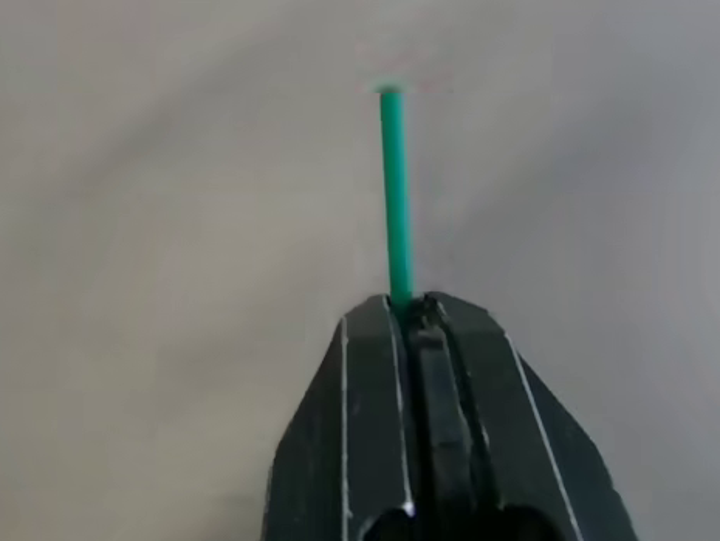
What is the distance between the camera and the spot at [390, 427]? 5 cm
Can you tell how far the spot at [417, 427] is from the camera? 6 cm
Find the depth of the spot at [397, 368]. 6 cm
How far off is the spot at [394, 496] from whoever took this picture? 5 cm
